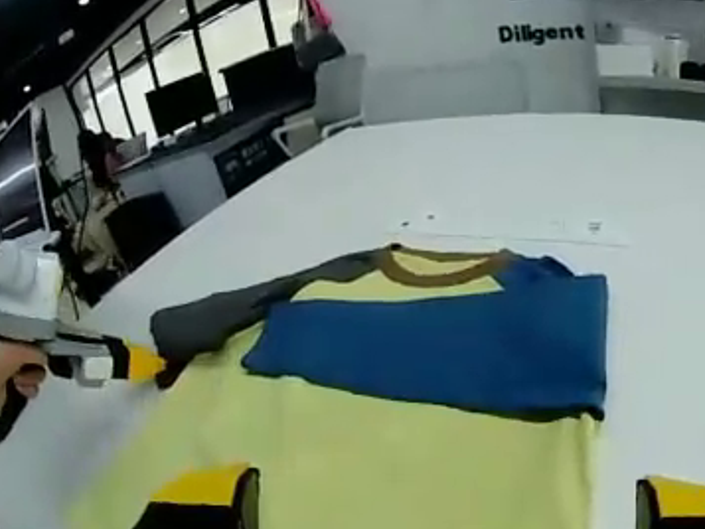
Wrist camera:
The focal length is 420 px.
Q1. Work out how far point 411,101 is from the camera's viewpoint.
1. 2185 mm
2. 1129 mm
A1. 2

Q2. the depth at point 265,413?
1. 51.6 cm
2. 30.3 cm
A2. 2

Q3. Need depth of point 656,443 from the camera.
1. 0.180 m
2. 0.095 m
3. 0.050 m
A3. 1

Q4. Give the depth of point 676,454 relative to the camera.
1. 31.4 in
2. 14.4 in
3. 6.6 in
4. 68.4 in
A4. 3

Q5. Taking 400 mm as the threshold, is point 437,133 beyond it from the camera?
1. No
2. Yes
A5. 2

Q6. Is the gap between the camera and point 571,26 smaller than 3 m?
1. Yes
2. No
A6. 1

